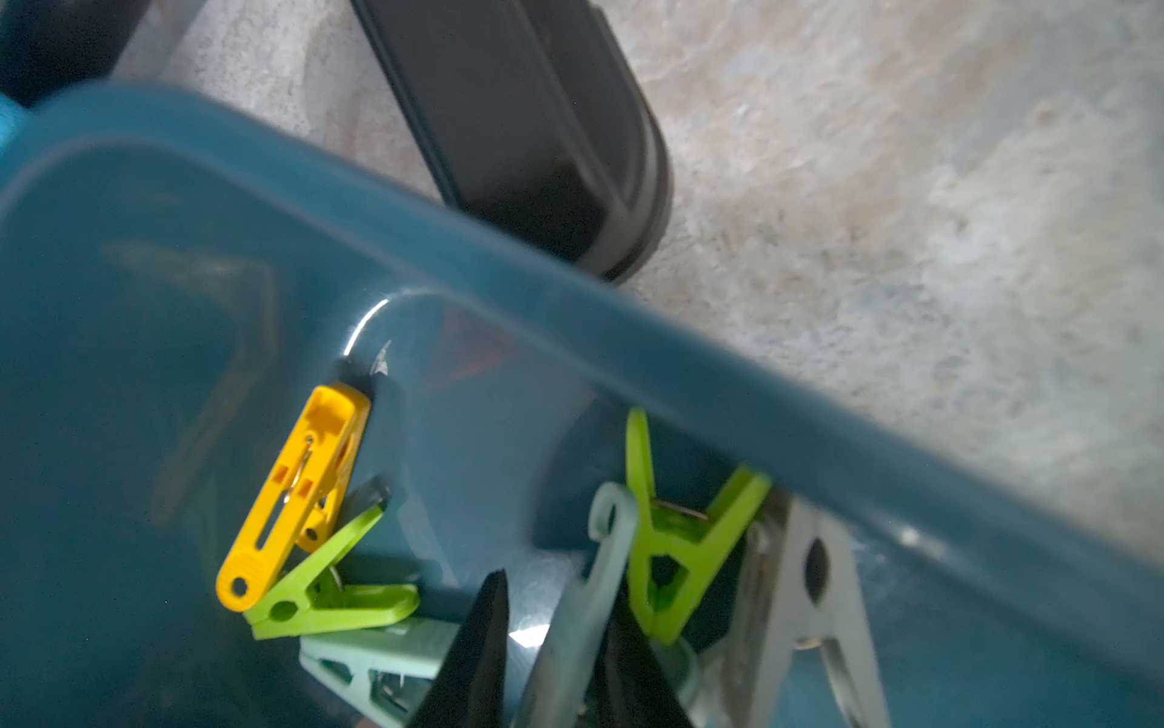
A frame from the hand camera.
1. Moving your eyes downward from the top of the picture, which do you hit first: the whitish clothespin at (x=370, y=663) or the yellow clothespin at (x=305, y=486)? Format: JSON
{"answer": "the yellow clothespin"}
2. Which direction of camera yaw, left or right, would take the yellow clothespin at (x=305, y=486) farther from the middle of the image? Format: JSON
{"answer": "right"}
3. For a grab at the centre of this view, which way would the grab be too far relative to the whitish clothespin at (x=370, y=663), right or left? Format: JSON
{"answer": "right"}
